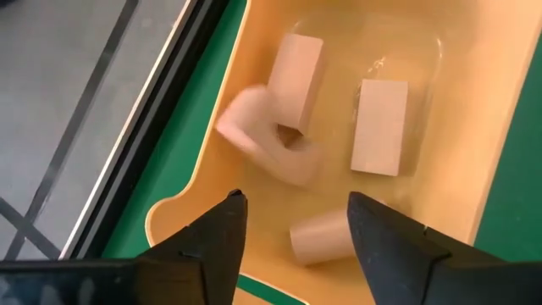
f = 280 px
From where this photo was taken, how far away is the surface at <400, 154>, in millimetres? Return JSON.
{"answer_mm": 179}
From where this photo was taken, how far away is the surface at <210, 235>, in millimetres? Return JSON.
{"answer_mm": 69}
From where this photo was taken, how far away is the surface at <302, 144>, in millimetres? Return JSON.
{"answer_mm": 209}
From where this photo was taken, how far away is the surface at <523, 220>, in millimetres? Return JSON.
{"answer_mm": 188}
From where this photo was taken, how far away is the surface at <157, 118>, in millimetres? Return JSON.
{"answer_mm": 237}
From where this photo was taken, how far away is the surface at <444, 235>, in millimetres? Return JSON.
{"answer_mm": 70}
